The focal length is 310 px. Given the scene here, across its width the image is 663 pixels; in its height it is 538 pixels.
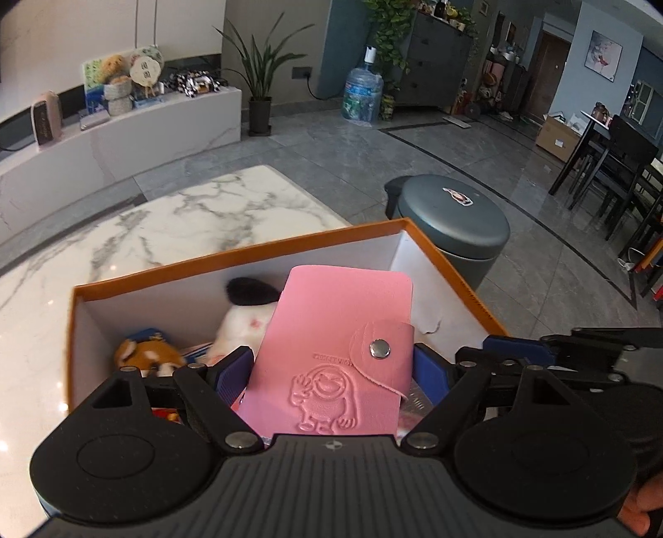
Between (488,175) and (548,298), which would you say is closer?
(548,298)

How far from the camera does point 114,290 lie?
0.183 metres

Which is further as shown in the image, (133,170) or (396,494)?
(133,170)

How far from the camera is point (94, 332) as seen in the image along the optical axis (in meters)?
0.184

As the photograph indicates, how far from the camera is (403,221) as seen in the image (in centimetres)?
27.9

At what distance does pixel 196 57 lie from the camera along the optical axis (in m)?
1.229

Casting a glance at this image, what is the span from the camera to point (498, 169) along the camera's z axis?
6.406 feet

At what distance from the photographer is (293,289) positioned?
16.0 centimetres

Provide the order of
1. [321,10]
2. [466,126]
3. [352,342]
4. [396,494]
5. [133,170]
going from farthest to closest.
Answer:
1. [466,126]
2. [321,10]
3. [133,170]
4. [352,342]
5. [396,494]

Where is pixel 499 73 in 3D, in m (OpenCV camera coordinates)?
(2.487, -3.032, 3.399)

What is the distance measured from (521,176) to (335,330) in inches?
98.53

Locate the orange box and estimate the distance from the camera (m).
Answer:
[232, 258], 0.221 m

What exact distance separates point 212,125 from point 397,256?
4.743 ft

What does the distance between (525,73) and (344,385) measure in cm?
586.7

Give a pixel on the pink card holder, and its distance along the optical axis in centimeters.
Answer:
[331,339], 13.9 centimeters

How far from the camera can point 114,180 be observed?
112.6 cm

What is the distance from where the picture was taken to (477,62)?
2997mm

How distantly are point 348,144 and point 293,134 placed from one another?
0.333 meters

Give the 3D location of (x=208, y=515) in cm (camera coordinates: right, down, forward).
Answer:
(-2.1, 4.0, 3.7)
